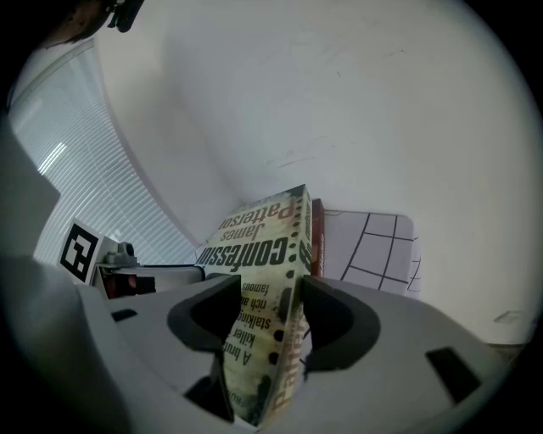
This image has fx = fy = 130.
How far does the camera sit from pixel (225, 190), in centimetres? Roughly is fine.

55 centimetres

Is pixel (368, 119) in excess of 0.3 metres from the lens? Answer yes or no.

No

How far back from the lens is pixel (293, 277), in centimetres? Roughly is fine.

9 centimetres

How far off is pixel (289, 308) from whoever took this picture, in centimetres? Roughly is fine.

8 centimetres

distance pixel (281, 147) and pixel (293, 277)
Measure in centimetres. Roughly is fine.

26 centimetres

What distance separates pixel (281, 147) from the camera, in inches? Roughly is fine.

10 inches

